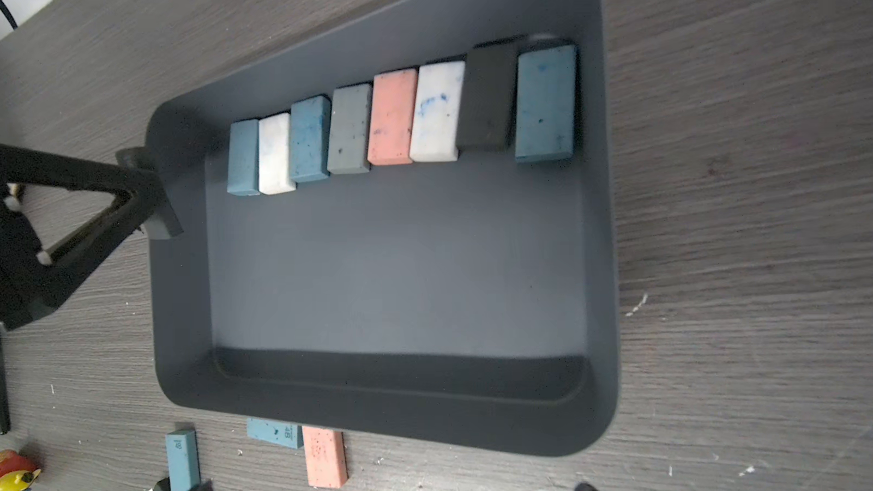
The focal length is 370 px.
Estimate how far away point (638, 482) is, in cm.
16.6
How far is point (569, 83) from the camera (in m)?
0.164
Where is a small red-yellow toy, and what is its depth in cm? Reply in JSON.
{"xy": [11, 474], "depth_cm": 39.3}
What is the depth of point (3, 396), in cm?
45.8
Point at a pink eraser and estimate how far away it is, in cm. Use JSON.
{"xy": [397, 83], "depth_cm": 19.9}
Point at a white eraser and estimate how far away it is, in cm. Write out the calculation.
Position in the image: (440, 79)
Endpoints: (414, 109), (459, 113)
Apparent size = sqrt((459 - 414)**2 + (113 - 109)**2) = 45 px
Physical size ~ 2.4 cm
Depth = focal length * physical size / apparent size = 370 * 2.4 / 45 = 19.7 cm
